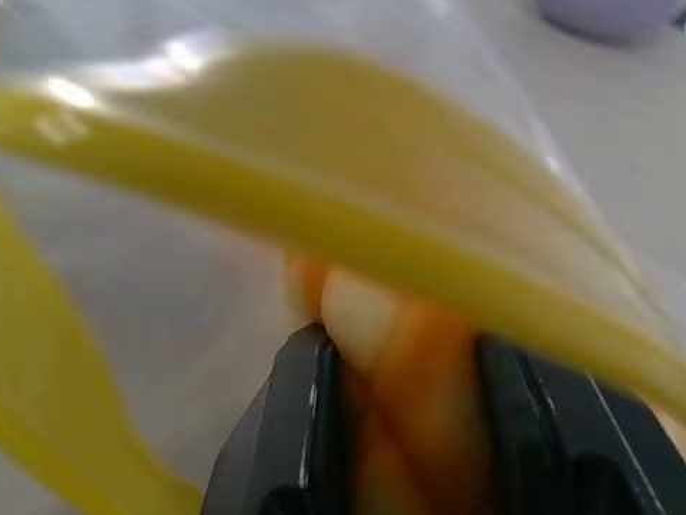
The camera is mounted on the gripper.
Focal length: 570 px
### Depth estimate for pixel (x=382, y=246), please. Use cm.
7.7

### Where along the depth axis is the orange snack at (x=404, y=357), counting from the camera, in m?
0.070

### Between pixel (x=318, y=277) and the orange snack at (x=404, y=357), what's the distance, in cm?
1.9

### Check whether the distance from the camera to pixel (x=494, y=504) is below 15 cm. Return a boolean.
true

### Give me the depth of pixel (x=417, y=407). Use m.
0.067

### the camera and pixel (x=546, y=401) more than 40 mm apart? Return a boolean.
true

